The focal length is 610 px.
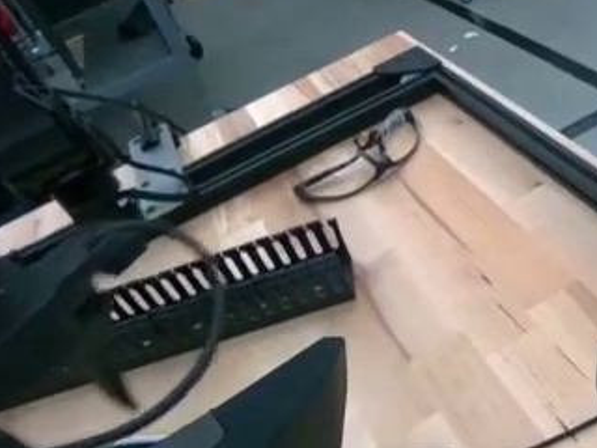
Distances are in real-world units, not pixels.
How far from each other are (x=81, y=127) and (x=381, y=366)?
0.341 m

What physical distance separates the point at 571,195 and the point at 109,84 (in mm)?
2339

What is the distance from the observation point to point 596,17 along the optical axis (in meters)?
2.308

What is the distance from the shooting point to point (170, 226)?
2.087ft

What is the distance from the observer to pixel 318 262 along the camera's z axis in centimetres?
45.7

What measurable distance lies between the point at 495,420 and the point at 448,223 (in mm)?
189

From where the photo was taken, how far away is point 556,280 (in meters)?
0.399

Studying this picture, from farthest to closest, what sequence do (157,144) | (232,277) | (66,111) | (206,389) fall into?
1. (157,144)
2. (66,111)
3. (232,277)
4. (206,389)

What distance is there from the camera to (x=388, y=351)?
16.33 inches

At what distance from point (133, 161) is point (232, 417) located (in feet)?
2.021

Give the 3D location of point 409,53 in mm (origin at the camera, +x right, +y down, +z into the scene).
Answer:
(129, -197, 695)

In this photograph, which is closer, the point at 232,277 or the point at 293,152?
the point at 232,277

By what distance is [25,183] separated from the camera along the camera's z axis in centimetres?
56.3

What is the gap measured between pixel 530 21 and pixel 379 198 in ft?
7.534

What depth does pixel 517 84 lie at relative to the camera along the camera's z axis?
2162mm

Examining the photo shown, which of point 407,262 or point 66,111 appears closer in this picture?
point 407,262

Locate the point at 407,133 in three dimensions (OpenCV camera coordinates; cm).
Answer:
(11.1, -9.1, 60.7)

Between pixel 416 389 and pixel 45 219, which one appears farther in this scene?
pixel 45 219

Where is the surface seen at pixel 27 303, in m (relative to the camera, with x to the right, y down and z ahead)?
(-0.115, 0.035, 0.285)

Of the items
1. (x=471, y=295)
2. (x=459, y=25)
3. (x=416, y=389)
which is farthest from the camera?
(x=459, y=25)

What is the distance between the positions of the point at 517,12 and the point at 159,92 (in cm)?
161.4

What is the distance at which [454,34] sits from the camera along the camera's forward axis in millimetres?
2631

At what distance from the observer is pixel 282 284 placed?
0.467m
